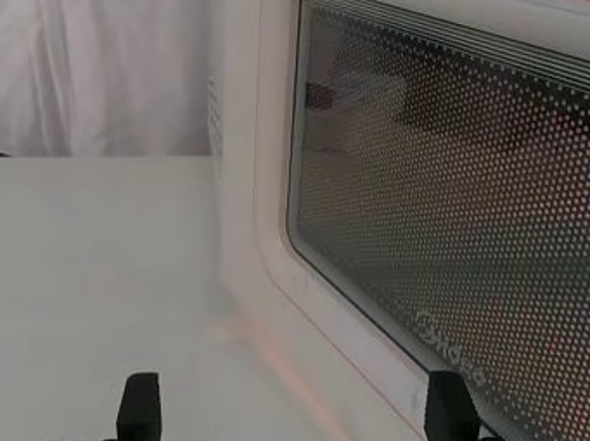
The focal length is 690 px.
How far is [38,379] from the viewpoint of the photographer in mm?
345

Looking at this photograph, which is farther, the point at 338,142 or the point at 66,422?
the point at 66,422

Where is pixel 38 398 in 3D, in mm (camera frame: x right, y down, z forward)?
(-124, 86, 332)

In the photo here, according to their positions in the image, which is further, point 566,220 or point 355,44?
point 355,44

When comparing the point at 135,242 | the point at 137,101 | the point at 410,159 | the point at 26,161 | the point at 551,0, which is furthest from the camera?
the point at 137,101

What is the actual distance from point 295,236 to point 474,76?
0.131 m

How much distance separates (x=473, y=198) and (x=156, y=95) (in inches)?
19.84

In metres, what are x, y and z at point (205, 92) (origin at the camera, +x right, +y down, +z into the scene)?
(-0.090, -0.129, 0.678)

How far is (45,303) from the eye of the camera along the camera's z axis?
404 mm

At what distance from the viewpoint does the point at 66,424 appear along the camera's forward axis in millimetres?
318

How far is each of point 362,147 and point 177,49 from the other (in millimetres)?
436

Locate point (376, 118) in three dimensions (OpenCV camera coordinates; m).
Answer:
(0.030, -0.038, 0.252)

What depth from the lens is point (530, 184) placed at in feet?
0.651

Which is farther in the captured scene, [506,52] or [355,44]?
[355,44]

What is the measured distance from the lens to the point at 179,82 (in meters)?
0.667

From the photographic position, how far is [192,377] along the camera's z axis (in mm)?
352

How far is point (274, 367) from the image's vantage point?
0.361 metres

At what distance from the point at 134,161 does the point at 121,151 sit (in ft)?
0.300

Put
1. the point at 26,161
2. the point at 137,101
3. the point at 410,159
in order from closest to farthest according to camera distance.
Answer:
the point at 410,159
the point at 26,161
the point at 137,101

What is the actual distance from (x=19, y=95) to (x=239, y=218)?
387mm

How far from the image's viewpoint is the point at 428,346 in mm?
249

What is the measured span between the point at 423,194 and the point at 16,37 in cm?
51.1

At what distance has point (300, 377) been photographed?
343 mm
